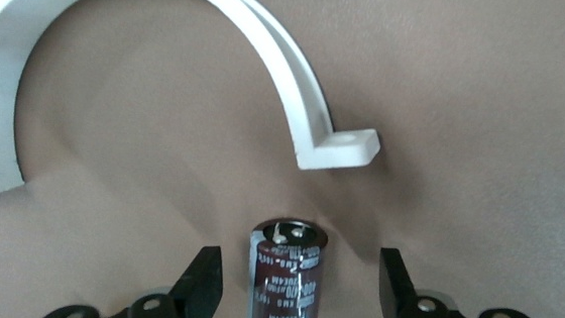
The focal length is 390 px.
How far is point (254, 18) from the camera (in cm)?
13.3
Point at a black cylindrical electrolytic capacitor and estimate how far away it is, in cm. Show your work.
Location: (285, 288)
Edges: (249, 286), (319, 290)
Apparent span = √((319 − 249)² + (290 − 286)²) = 70 px
True span ≈ 2.7 cm
Depth = focal length × true span / apparent span = 390 × 2.7 / 70 = 15.0 cm
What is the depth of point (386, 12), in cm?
14.7
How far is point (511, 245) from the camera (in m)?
0.154
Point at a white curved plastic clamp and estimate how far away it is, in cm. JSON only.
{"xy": [302, 102], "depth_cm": 13.3}
